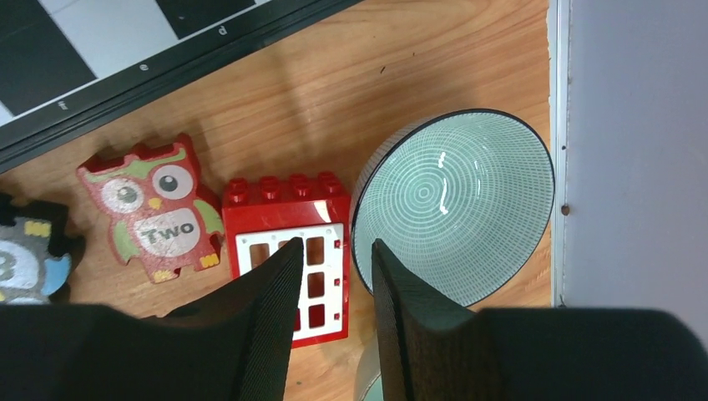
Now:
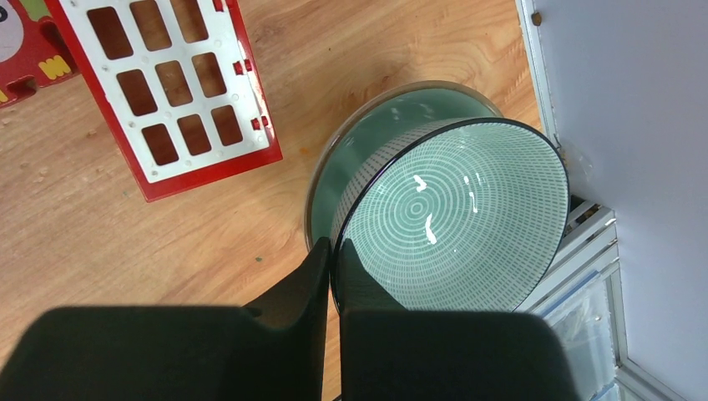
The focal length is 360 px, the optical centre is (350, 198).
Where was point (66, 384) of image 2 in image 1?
on the gripper
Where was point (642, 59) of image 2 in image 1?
[644, 283]
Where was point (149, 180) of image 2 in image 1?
hidden
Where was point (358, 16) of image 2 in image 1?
hidden
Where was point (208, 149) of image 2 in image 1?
[298, 329]
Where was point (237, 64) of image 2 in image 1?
[337, 280]
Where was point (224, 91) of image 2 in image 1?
[322, 295]
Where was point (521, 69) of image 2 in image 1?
[544, 267]
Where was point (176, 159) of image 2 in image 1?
hidden
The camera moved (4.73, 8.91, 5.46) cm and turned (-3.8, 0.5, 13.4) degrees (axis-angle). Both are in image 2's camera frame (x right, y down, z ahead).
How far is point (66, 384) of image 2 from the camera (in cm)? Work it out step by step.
Same point in image 1: it moves with the camera, so can't triangulate
Estimated depth ≈ 2.9 cm
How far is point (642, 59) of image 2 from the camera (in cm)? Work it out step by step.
Same point in image 1: (644, 283)
Lens distortion: small
Without the rotation = (644, 283) rotated by (3.8, -0.5, -13.4) degrees = (646, 189)
Parallax in y = 189 - 59 = 130 px
Pixels from centre = 189 - 198 = -9 px
Depth = (focal length * move down - pixels from centre * move ahead) / parallax = (360 * 8.91 - (-9) * 5.46) / 130 = (3207.6 - (-49.14)) / 130 = 3256.74 / 130 = 25.1 cm
